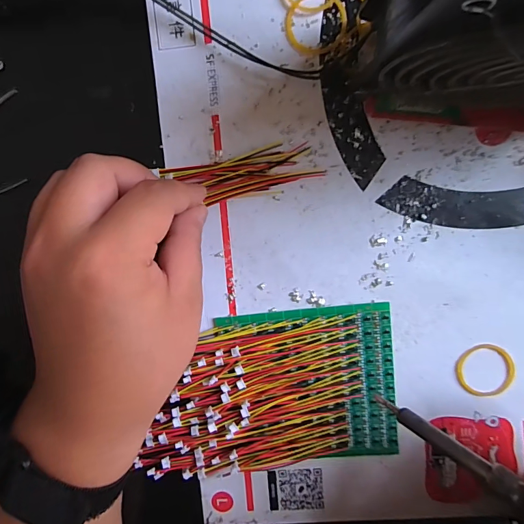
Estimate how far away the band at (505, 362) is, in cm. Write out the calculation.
Endpoints: (454, 370), (516, 370)
Actual size ≈ 3.6 cm
Apparent size = 516 - 454 = 62 px
Focal length ≈ 390 px
Distance = focal length · actual size / apparent size = 390 · 3.6 / 62 = 22.6 cm
